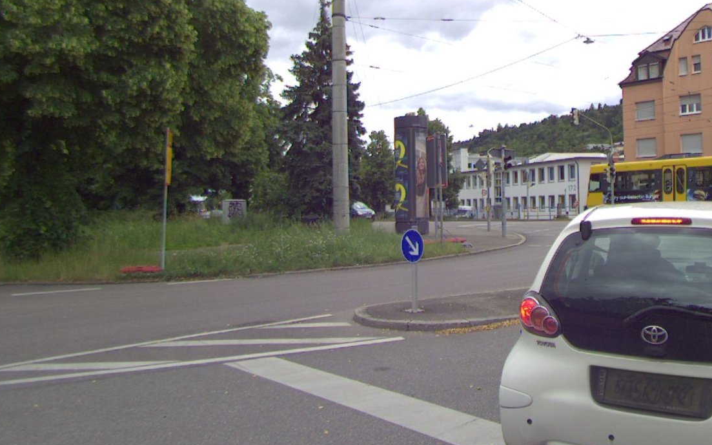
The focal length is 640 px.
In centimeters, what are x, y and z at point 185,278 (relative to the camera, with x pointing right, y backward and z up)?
(-365, -1460, -115)

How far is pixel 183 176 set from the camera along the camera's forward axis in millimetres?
36580

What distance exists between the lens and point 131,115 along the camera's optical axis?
1729 cm

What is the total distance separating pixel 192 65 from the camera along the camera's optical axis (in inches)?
744

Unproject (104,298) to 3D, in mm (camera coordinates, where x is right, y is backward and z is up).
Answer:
(-4002, -11005, -1149)

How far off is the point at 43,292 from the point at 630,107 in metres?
52.5

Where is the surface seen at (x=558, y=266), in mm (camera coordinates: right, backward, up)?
(1190, -3625, -248)

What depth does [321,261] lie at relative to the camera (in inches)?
657

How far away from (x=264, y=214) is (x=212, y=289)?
21.2 metres

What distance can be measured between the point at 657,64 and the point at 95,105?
4907cm

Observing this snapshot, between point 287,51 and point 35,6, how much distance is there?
17476 mm

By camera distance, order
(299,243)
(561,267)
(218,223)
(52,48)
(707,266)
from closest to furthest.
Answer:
1. (707,266)
2. (561,267)
3. (52,48)
4. (299,243)
5. (218,223)

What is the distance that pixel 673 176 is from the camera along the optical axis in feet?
112

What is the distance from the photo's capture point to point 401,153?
86.8ft

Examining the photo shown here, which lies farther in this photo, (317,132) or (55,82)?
(317,132)

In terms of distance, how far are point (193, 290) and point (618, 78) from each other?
5178 cm

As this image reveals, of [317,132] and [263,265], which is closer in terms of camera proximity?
[263,265]

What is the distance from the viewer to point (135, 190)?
124ft

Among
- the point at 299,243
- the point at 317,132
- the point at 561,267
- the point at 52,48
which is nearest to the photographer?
the point at 561,267

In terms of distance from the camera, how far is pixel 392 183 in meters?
26.8

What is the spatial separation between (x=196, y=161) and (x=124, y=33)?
21.2 m

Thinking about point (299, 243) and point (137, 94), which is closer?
point (137, 94)

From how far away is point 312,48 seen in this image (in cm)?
3234
